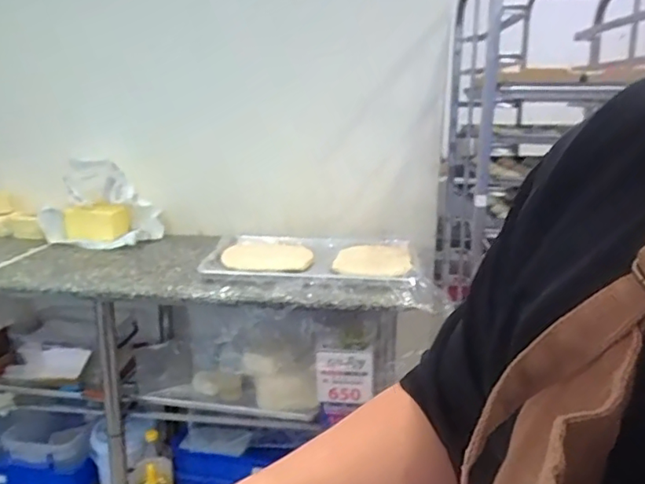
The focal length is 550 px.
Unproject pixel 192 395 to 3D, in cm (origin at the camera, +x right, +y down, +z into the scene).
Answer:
(-42.8, 50.8, 183.1)

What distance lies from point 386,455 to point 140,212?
72.17 inches

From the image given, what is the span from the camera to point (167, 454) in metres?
1.902

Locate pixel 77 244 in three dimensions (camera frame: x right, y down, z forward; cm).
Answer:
(-86.0, 1.0, 194.5)

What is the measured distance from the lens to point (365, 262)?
165.2 cm

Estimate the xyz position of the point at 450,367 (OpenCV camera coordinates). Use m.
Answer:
(0.093, 0.091, 0.404)

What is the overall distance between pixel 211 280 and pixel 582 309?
4.302ft

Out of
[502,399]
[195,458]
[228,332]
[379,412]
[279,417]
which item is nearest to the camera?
[502,399]

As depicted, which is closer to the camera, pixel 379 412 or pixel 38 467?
pixel 379 412

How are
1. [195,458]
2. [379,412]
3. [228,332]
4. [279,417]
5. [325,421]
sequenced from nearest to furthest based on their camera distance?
[379,412]
[228,332]
[325,421]
[279,417]
[195,458]

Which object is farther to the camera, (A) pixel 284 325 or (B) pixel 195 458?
(B) pixel 195 458

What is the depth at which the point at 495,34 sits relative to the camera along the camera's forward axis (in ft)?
4.360

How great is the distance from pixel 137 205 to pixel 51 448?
90.4cm

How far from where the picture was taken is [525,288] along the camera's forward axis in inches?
11.24

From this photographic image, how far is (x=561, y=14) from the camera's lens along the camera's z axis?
71.69 inches

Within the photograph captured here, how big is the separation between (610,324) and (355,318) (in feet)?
4.025

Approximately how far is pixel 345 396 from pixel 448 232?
3.151 feet

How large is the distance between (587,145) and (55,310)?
7.540 ft

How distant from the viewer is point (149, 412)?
69.27 inches

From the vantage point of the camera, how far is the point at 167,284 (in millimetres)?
1540

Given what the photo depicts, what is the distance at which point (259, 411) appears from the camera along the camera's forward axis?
1.732m

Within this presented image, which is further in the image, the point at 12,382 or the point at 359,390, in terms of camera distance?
the point at 12,382

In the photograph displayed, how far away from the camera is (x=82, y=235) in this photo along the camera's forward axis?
2.016 metres
